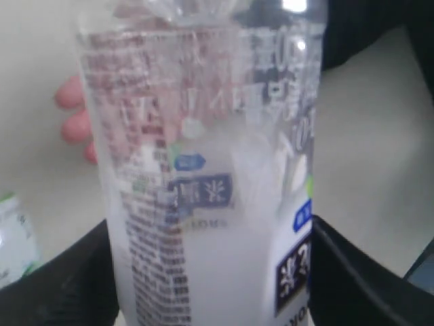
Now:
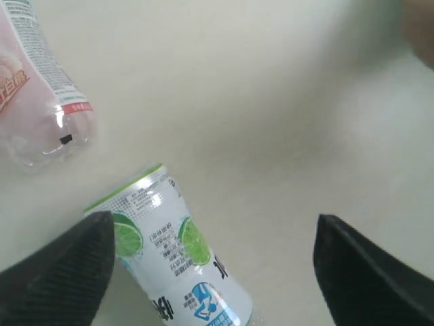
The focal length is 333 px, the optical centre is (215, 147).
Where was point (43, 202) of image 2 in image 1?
out of view
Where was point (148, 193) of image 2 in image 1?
out of view
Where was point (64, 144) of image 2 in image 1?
out of view
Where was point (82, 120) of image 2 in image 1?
out of view
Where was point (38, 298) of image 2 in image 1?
on the gripper
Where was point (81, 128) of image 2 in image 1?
out of view
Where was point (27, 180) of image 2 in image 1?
out of view
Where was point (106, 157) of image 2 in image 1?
out of view
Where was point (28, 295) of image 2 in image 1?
on the gripper
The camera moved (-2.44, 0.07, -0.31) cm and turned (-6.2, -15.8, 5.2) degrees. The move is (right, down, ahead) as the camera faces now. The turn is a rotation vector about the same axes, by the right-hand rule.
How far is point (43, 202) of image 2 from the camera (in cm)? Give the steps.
Same point in image 1: out of view, so can't triangulate
Depth by eye: about 28.0 cm
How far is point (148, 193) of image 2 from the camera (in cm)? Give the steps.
Same point in image 1: out of view, so can't triangulate
Depth by eye: about 23.6 cm
